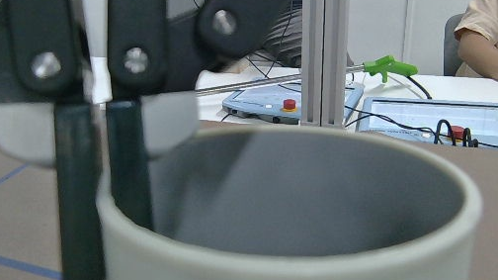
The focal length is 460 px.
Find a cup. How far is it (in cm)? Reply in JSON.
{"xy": [297, 237], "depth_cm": 15.2}
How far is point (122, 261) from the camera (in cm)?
8.9
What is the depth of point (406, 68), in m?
1.18
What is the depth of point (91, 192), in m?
0.10
